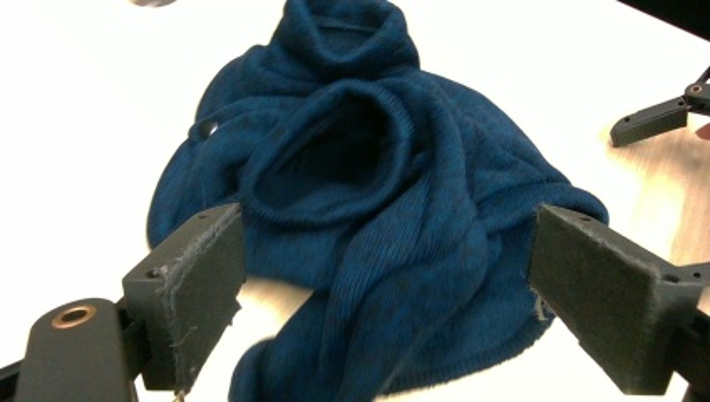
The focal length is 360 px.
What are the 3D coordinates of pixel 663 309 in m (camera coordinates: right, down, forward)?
(0.054, 0.019, 0.063)

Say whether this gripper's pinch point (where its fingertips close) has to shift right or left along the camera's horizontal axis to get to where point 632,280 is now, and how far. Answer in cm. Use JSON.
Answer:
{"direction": "right", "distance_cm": 4.1}

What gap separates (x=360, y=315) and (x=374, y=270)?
0.019 meters

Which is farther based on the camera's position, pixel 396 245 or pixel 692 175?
pixel 692 175

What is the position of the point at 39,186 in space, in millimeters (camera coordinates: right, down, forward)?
(-178, -8, 203)

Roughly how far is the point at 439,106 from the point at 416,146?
2.2 cm

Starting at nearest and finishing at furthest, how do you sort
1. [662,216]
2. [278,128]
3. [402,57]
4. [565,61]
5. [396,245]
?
[396,245], [278,128], [402,57], [662,216], [565,61]

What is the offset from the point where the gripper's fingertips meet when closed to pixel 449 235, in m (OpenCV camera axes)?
(0.030, 0.007, 0.041)

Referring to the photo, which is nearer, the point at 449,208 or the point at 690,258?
the point at 449,208

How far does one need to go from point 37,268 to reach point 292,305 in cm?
13.1

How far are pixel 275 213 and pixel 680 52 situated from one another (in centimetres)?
36.7

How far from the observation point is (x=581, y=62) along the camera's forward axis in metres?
0.291

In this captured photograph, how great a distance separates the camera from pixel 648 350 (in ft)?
0.212

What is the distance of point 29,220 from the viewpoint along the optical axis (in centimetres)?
19.4

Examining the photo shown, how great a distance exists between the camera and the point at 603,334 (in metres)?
0.073

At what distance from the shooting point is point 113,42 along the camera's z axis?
0.830ft

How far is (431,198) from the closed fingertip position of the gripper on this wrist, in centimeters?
5.4

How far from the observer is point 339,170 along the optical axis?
194 millimetres

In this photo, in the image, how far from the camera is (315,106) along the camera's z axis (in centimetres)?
17.9

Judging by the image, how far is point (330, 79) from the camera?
207 mm

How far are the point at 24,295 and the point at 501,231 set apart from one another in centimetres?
23.9

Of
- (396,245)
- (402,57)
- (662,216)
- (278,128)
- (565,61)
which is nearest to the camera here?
(396,245)

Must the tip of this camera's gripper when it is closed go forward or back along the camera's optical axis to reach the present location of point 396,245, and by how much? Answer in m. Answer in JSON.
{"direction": "forward", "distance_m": 0.040}

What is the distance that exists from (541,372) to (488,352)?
0.120 ft

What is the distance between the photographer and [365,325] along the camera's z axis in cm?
14.6

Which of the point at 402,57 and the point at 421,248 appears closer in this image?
the point at 421,248

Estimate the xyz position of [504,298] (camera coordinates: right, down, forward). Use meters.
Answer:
(0.074, 0.048, 0.179)
